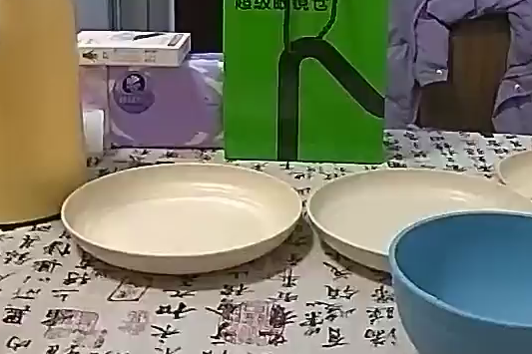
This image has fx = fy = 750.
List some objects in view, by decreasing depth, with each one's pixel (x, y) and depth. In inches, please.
- purple tissue pack: [146, 107], 32.7 in
- beige plate: [193, 217], 26.0 in

